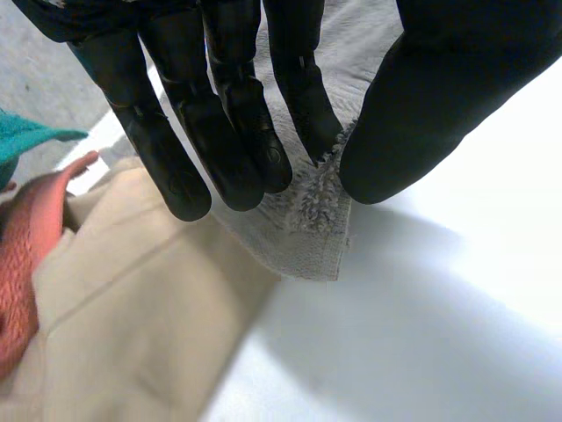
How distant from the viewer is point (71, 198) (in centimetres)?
21.5

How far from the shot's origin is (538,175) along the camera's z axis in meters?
0.140

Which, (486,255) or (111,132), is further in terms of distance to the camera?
(111,132)

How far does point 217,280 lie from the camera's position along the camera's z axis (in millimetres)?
156

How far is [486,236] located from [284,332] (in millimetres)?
87

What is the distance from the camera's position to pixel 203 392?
0.134 m

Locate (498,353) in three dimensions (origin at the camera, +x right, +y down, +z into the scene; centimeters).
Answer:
(6.7, 4.3, 10.6)

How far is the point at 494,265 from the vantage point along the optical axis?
0.123 meters

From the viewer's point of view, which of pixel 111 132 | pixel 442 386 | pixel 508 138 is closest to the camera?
pixel 442 386

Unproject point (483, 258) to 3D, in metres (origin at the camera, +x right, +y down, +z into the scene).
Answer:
(0.074, 0.016, 0.126)

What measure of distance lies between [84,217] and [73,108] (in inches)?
17.57

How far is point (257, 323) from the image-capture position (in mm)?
143

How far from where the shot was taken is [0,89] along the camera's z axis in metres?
0.496

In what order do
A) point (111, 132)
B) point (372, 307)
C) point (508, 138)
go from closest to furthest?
point (372, 307) → point (508, 138) → point (111, 132)

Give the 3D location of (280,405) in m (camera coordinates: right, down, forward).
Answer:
(0.000, 0.068, 0.121)

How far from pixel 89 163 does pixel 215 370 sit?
0.678ft

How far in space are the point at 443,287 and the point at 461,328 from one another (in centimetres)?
1.5

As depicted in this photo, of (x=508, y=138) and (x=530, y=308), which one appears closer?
(x=530, y=308)

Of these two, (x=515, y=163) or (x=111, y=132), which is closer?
(x=515, y=163)

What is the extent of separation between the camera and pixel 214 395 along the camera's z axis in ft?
0.437

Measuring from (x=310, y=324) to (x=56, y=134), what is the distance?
0.720 feet

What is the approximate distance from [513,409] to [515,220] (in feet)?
0.221

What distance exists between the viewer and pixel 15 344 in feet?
0.564
